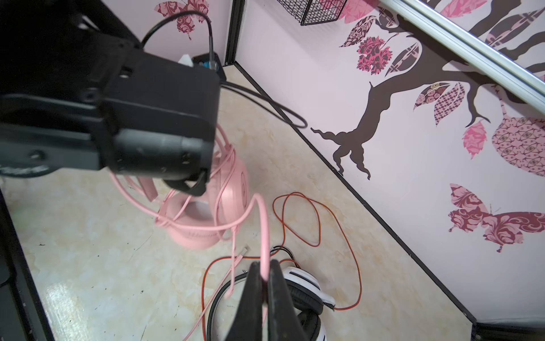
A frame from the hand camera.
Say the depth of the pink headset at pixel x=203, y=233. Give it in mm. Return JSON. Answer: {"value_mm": 278}
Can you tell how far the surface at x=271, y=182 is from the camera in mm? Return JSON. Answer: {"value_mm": 564}
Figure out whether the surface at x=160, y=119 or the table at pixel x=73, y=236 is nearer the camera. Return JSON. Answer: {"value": "surface at x=160, y=119"}
